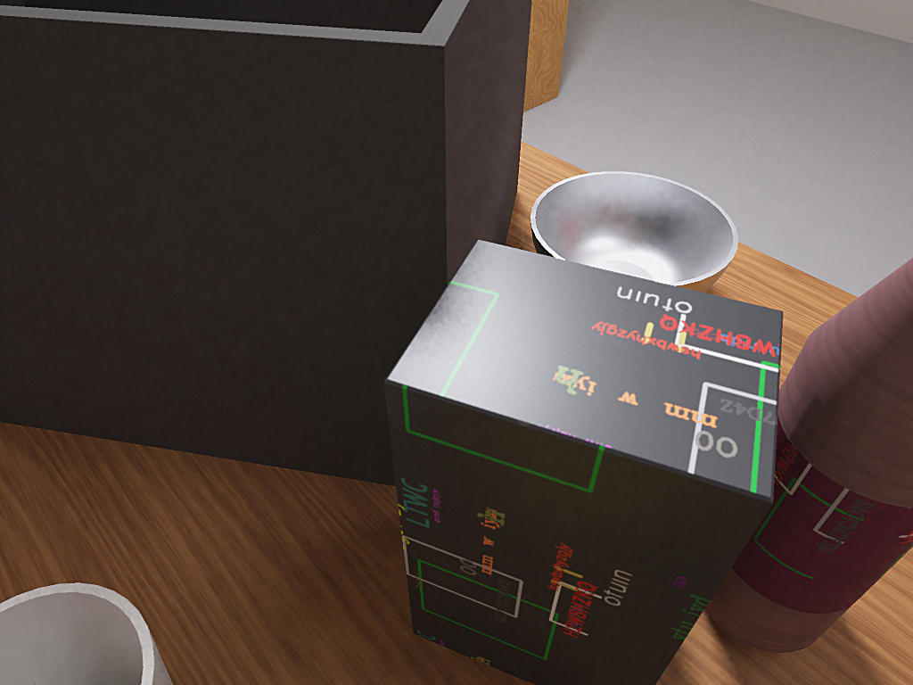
Prompt: The bowl at pixel (636, 227) or the box at pixel (578, 463): which one is nearer the camera?
Response: the box

Prompt: Point (523, 627) or point (654, 154): which one is nearer the camera?
Response: point (523, 627)

Prompt: Point (912, 17) or point (768, 606): which one is nearer the camera?
Response: point (768, 606)

Prompt: Point (396, 13) or point (428, 301): which one is nearer the camera?
Response: point (428, 301)

